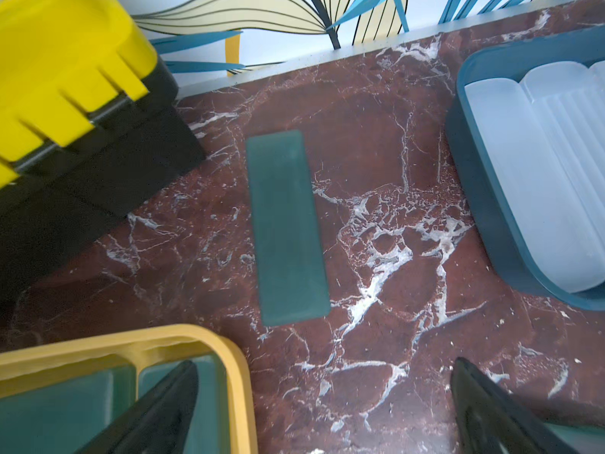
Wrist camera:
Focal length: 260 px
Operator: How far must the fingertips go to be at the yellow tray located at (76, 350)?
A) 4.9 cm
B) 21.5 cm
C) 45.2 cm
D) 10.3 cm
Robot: B
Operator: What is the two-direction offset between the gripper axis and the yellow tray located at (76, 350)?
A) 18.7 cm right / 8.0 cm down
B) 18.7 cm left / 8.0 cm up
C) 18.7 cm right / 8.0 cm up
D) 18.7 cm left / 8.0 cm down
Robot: D
